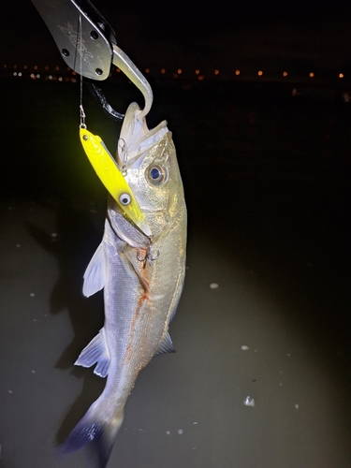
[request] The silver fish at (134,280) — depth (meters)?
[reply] 0.610
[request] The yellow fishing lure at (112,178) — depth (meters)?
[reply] 0.525
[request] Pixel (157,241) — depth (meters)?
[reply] 0.598
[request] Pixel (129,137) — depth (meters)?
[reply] 0.559
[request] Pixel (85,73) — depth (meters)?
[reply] 0.537
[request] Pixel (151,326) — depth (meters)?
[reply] 0.647
